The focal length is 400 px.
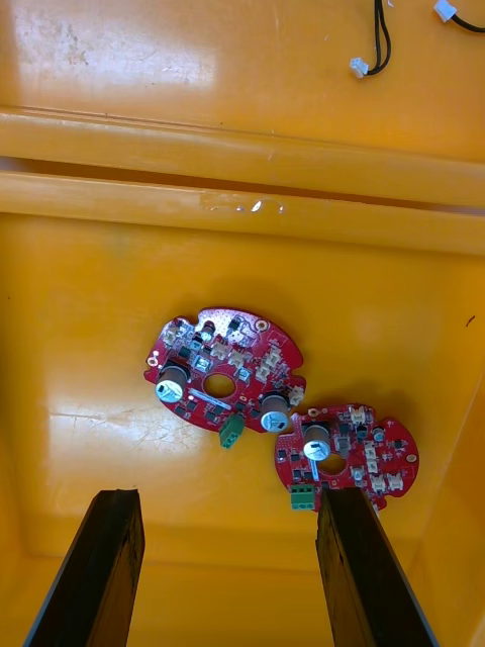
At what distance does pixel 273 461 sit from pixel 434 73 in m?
0.241

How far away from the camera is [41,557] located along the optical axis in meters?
0.307

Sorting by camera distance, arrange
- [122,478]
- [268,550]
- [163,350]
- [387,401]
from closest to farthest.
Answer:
1. [163,350]
2. [387,401]
3. [122,478]
4. [268,550]

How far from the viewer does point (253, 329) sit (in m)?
0.219

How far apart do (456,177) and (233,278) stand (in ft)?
0.386

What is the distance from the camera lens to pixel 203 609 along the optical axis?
0.290 m

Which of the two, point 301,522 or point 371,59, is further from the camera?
point 301,522

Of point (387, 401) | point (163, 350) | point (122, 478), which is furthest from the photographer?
point (122, 478)

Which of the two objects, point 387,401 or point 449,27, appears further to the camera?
point 387,401

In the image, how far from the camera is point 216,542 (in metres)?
0.300

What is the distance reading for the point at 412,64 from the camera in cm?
18.5

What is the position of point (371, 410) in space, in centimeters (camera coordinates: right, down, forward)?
(8.4, 5.9, 23.9)

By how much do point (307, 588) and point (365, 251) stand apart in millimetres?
263

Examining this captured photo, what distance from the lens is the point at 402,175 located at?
14.2 cm

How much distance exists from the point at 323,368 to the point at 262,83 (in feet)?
0.524

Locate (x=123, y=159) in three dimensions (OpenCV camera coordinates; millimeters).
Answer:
(-39, -55, 141)

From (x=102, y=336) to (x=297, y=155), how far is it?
156mm

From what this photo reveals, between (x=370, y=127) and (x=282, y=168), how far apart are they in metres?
0.084

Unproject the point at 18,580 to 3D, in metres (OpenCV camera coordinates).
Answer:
(-0.161, 0.201, 0.296)

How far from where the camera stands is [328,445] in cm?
23.8

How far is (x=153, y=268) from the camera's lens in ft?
0.727

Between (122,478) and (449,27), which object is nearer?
(449,27)

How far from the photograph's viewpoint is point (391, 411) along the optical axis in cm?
25.5
